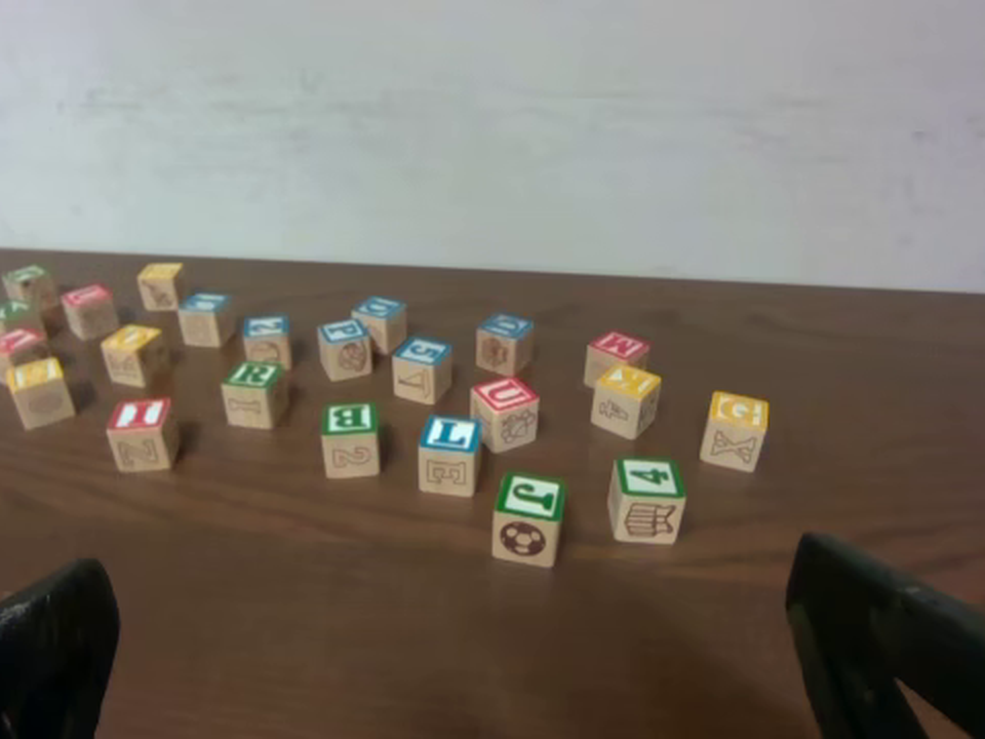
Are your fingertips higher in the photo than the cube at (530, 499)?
no
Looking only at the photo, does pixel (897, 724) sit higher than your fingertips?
no
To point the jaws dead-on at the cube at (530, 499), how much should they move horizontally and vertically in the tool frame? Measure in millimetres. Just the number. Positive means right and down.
[44, 116]
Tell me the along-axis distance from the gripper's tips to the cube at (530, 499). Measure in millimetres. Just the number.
187
